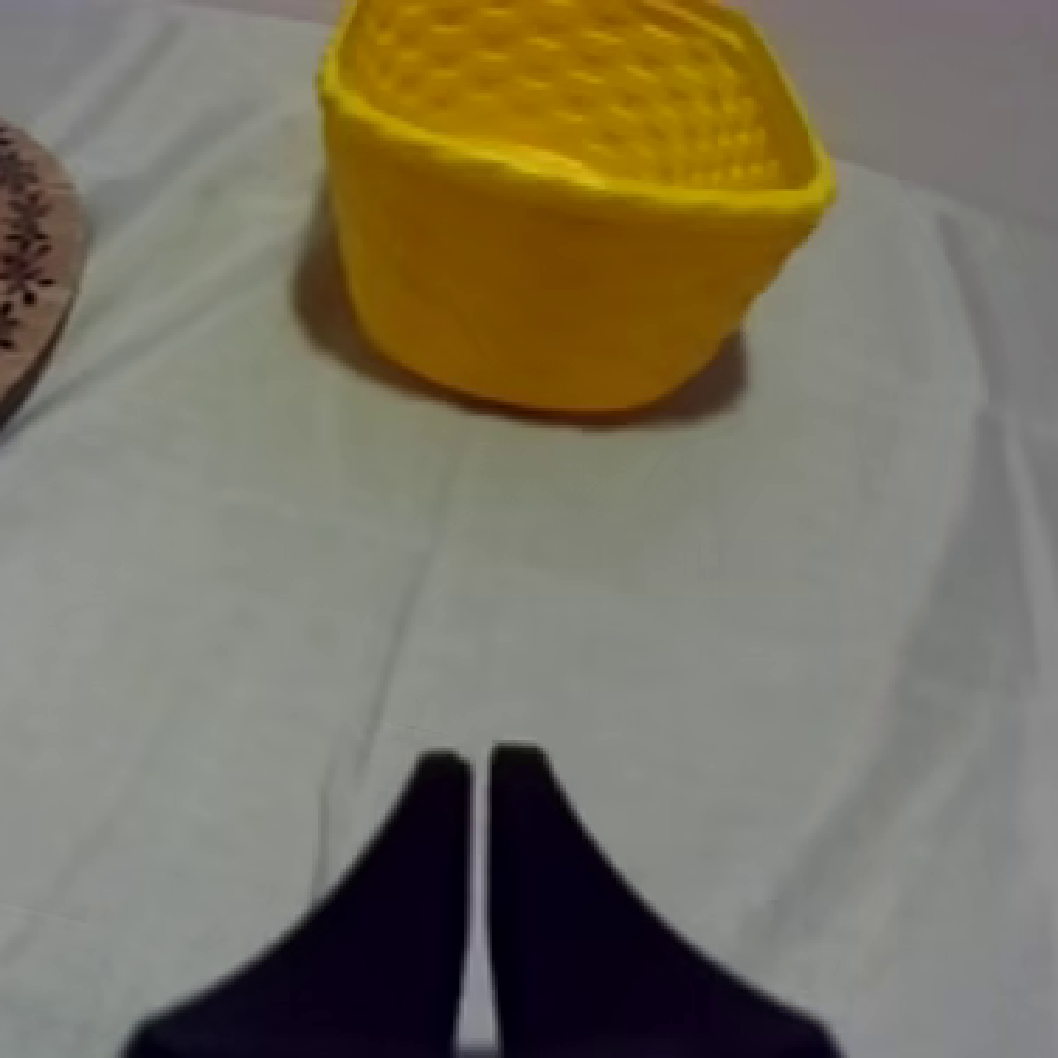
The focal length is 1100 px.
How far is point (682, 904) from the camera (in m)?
0.277
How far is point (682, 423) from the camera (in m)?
0.407
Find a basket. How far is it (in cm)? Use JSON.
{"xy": [555, 240], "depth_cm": 32.1}
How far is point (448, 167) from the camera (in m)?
0.306
